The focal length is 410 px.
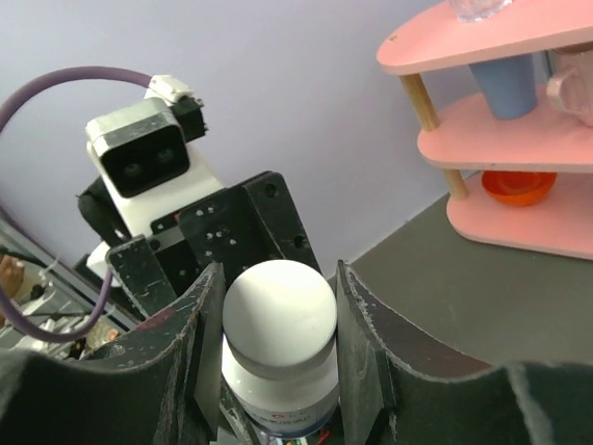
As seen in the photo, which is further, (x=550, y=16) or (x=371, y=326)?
(x=550, y=16)

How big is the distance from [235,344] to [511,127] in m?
0.585

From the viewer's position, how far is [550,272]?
23.90 inches

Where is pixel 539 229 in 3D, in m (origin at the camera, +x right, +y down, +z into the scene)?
(0.382, 0.011, 0.637)

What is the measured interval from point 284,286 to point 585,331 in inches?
22.08

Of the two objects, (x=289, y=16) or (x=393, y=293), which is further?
(x=393, y=293)

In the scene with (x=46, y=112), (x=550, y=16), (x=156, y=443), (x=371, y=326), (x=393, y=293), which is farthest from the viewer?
(x=393, y=293)

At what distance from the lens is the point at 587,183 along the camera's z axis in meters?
0.645

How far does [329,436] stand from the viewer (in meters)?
0.598

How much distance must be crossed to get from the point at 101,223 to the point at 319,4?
0.540 meters

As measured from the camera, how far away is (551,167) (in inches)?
19.80

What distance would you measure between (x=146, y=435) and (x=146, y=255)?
0.148m

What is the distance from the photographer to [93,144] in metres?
0.187

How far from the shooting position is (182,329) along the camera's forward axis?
0.286 ft

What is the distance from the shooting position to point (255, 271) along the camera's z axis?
13.9 cm

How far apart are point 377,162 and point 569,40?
0.444 m

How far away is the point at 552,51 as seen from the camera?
0.435 m

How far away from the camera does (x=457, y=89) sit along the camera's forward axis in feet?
2.475

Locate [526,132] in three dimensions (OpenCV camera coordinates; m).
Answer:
(0.317, -0.124, 0.555)

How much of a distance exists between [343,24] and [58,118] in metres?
0.478

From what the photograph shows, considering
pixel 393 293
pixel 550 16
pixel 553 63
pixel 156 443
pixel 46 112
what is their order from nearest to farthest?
pixel 156 443, pixel 550 16, pixel 553 63, pixel 46 112, pixel 393 293

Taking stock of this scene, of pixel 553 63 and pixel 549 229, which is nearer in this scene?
pixel 553 63

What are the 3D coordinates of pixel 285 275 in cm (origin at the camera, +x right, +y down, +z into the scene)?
(-0.4, 1.8, 13.9)
